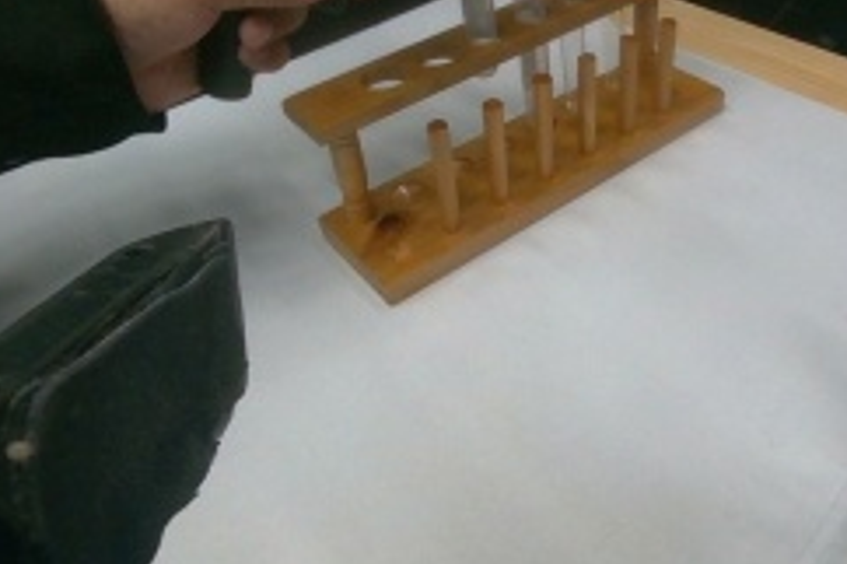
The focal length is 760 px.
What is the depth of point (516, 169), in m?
0.404
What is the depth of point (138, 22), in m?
0.307
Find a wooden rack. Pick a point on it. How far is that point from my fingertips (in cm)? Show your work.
Where the fingertips would meet: pixel (594, 250), depth ≈ 11.2 cm
Wooden rack: pixel (414, 225), depth ≈ 37.6 cm
Ahead = object depth − fingertip depth = 37.6 − 11.2 = 26.4 cm
Right of the fingertips ≈ -6.8 cm
Down from the fingertips ≈ 0.4 cm
Total distance = √(ahead² + right² + down²) = √(26.4² + (-6.8)² + 0.4²) = 27.3 cm
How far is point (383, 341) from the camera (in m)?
0.338
